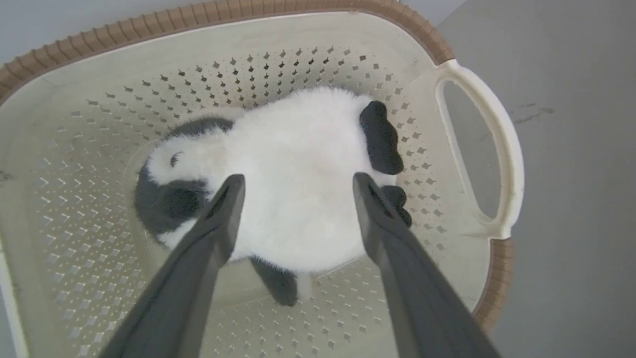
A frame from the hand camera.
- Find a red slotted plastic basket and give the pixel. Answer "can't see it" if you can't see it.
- can't see it
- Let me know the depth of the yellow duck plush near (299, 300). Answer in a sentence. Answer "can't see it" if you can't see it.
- can't see it
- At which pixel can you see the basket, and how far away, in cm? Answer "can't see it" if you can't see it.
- (230, 11), 17.6 centimetres
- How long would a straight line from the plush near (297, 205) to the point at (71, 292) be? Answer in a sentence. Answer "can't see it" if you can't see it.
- The distance of the plush near (297, 205) from the point at (71, 292) is about 16.8 centimetres.
